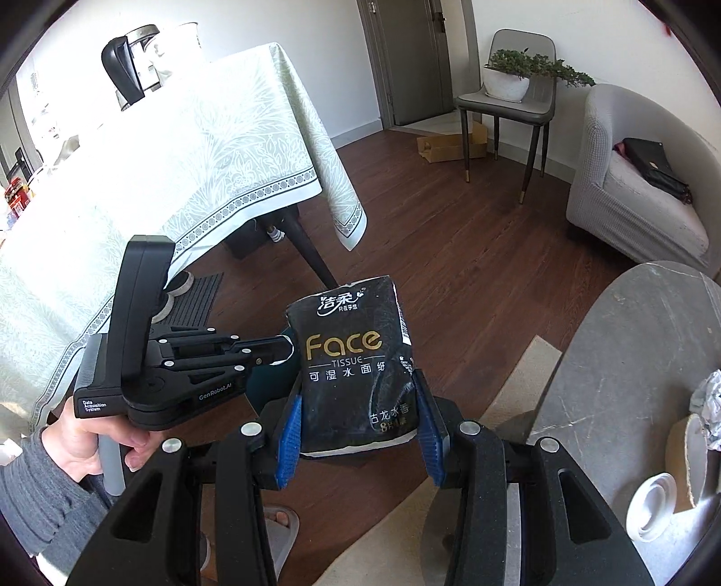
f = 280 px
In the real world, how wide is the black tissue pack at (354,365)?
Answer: approx. 4.5 centimeters
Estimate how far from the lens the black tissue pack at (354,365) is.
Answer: approx. 10.3 centimeters
